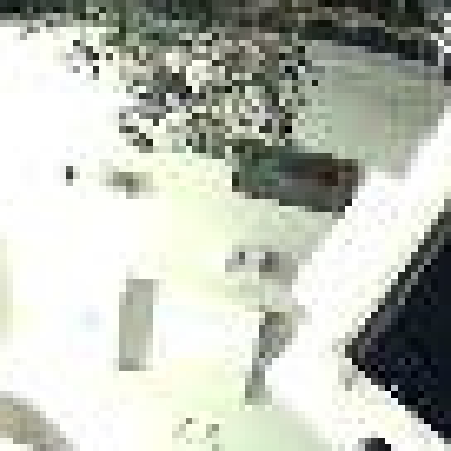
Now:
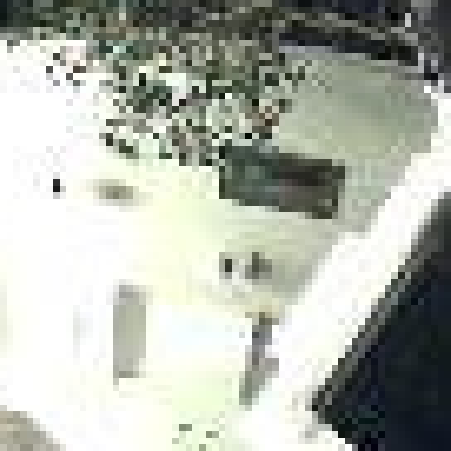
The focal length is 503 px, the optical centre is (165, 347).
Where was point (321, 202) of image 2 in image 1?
[332, 199]
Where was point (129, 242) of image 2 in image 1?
[139, 232]
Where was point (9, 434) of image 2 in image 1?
[13, 422]
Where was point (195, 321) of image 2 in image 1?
[204, 315]
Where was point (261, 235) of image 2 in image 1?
[274, 229]
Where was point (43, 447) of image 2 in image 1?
[46, 437]
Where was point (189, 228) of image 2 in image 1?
[201, 221]
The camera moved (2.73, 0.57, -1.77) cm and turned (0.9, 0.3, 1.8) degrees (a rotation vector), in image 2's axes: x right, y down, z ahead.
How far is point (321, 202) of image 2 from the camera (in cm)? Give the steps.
In image 1: (332, 199)
Lens distortion: too large to triangulate
Depth ~ 292.4 cm
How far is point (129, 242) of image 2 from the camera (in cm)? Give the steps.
In image 1: (139, 232)
Lens distortion: small
Corrected for the turn = (139, 232) rotated by (-0.9, -0.3, -1.8) degrees = (133, 241)
Disparity in x = 133 - 129 = 4 px, too small to triangulate
Depth ~ 340.0 cm
